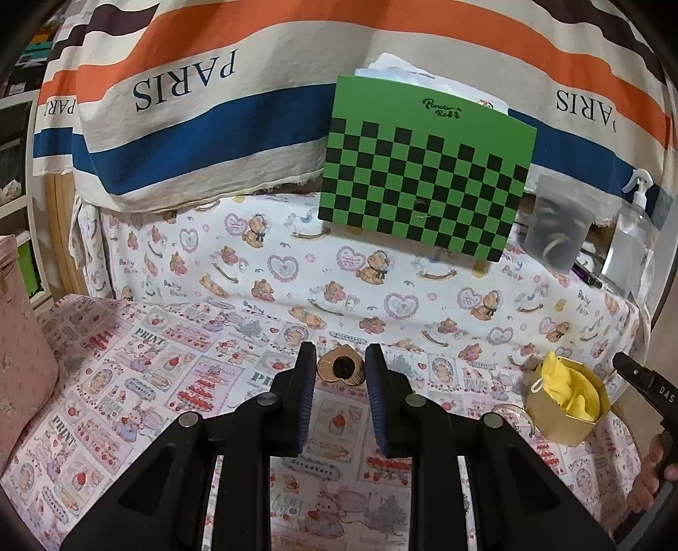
What is the distance between the camera and point (362, 451)? Use centimetres. Tell me briefly.
17.8 cm, roughly.
depth of point (492, 154)
Use centimetres. Tell me briefly.
Approximately 16.5 cm.
How far away does point (474, 230) sit from the point where this was shot? Use centimetres. Tell me briefly.
20.1 cm, roughly.
